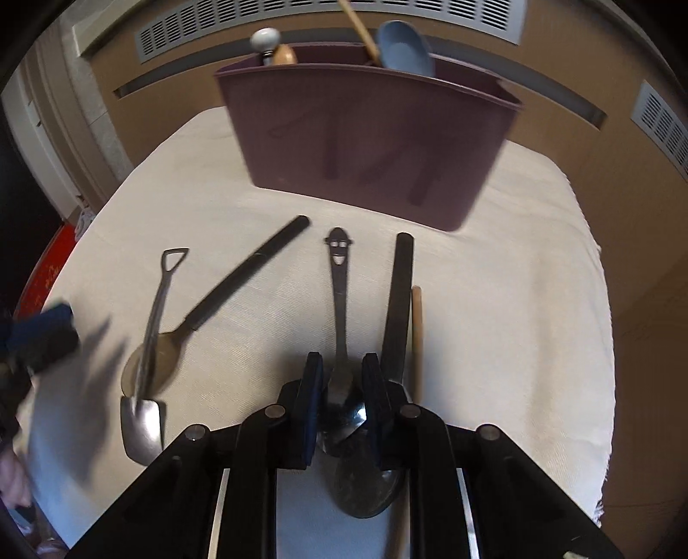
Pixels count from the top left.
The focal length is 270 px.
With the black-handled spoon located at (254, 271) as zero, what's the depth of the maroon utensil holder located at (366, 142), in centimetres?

-2.2 cm.

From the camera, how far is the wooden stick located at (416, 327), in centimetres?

About 13.9 cm from the camera.

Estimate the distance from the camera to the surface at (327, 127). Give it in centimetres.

I'd say 13.3 cm.

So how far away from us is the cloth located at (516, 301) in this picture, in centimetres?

It's roughly 14.4 cm from the lens.

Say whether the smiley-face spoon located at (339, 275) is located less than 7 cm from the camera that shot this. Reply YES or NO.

NO

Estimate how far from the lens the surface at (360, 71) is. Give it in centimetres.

About 9.5 cm from the camera.

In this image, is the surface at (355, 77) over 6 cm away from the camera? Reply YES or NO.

YES

